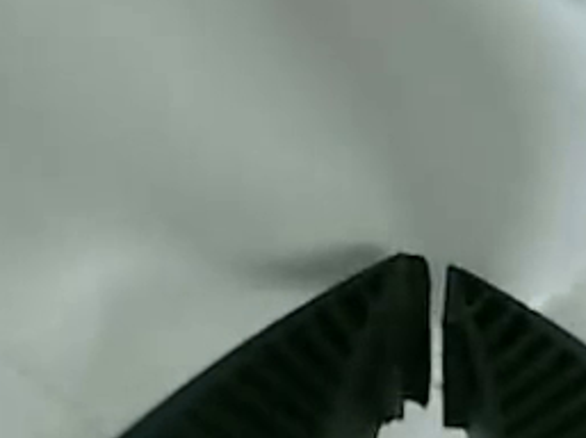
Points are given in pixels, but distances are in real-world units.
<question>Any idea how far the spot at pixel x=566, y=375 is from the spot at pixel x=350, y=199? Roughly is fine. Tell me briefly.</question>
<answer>Approximately 40 mm.</answer>
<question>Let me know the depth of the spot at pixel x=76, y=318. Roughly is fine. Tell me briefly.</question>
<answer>143 mm, roughly.</answer>
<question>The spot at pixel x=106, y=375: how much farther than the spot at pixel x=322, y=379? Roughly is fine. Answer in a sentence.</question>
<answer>It's 34 mm deeper.</answer>
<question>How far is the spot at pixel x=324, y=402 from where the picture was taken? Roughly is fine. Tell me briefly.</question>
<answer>Roughly 107 mm from the viewpoint.</answer>
